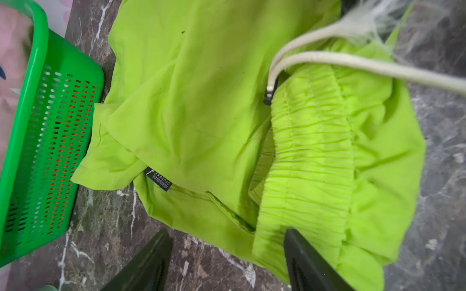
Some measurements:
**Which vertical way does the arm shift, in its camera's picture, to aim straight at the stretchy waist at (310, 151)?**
up

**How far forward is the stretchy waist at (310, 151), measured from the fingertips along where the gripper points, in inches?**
0.9 inches

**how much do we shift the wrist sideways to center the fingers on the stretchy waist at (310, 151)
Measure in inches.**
1.9 inches to the right

